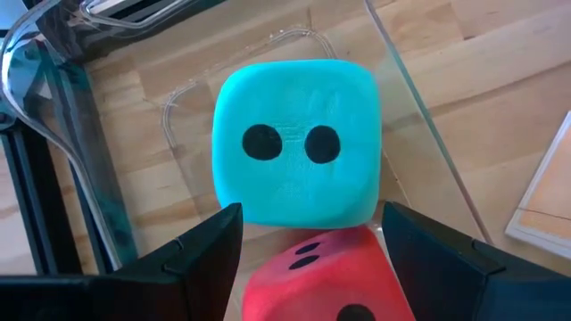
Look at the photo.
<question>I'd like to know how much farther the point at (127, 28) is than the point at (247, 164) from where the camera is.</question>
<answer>About 98 mm</answer>
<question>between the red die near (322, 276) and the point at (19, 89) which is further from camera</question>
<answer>The point at (19, 89)</answer>
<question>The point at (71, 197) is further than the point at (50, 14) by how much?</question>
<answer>About 35 mm</answer>
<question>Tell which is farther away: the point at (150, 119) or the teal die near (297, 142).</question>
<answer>The point at (150, 119)</answer>
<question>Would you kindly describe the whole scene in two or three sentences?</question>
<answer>Two large dice with rounded corners and black spots, one teal and one red, are seen from above near a pair of black gripper fingers. The teal die sits in a clear container on a light wooden surface, with the red die just below it in the view. Another clear container with dark parts is at the left, and part of a flat, pale-edged object shows at the right.</answer>
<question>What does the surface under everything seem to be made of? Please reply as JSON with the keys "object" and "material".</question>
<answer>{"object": "surface", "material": "wood"}</answer>
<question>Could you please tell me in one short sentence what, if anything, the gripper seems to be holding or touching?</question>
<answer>The gripper's fingers appear to be around the red die at the bottom of the view.</answer>
